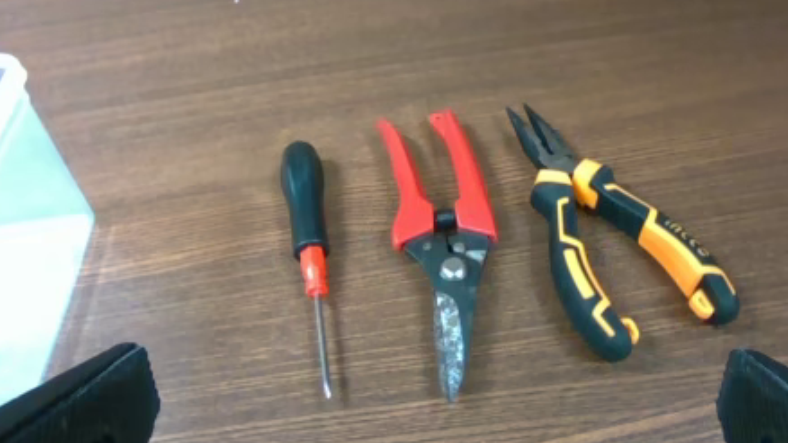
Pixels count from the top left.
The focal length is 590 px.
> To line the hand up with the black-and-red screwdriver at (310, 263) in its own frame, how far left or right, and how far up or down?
It's 6.1 centimeters to the left and 8.5 centimeters down in the gripper's frame.
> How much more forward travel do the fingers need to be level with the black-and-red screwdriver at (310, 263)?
15.6 centimeters along the approach axis.
